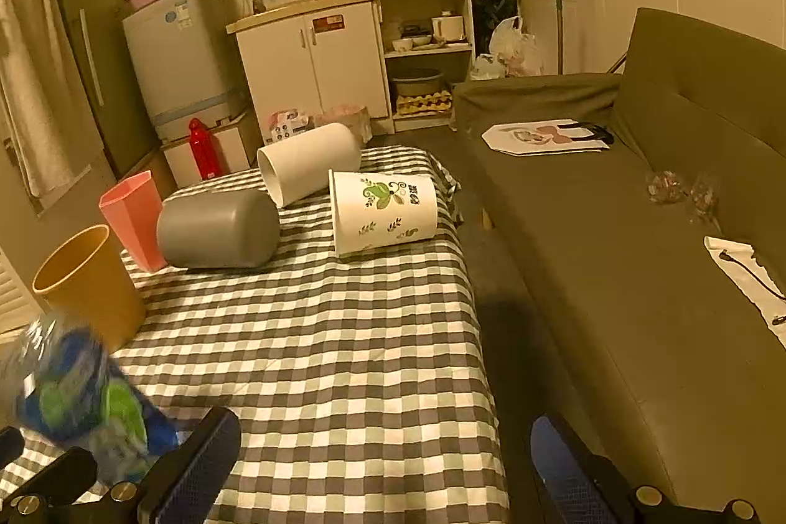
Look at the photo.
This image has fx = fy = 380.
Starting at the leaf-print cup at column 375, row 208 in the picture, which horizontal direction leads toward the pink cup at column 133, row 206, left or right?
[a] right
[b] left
b
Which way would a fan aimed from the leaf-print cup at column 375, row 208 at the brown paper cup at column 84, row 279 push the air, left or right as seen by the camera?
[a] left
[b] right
a
